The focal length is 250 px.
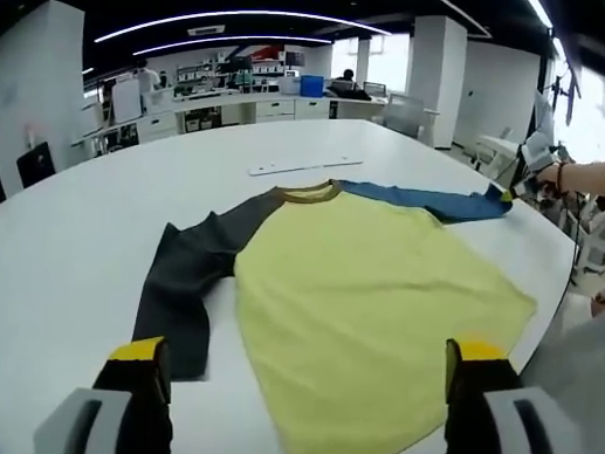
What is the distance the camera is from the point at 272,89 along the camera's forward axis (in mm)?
4720

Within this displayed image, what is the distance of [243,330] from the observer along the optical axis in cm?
22.5

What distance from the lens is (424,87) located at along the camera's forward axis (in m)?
3.514

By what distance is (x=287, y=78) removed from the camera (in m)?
2.649

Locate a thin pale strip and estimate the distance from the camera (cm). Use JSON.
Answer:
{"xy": [294, 167], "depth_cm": 57.9}

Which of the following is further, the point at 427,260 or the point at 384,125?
the point at 384,125

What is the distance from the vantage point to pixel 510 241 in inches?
14.40

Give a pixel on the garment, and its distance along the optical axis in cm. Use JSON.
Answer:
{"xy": [364, 303], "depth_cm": 25.2}

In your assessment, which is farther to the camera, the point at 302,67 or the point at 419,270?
the point at 302,67

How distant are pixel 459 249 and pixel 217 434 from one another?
0.400 meters

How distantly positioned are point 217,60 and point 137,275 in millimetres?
7101

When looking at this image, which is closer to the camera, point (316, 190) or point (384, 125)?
point (316, 190)

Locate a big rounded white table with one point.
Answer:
[48, 256]

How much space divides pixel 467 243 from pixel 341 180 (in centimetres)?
28.4

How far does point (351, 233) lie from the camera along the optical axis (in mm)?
359

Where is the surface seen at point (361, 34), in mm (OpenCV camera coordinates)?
(1517, -5111, 4926)

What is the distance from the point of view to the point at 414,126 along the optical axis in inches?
101.36

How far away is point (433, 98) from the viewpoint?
11.226 ft

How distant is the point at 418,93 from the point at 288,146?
428.7 cm

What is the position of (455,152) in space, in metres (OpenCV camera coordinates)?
(2.817, -1.408, 3.788)
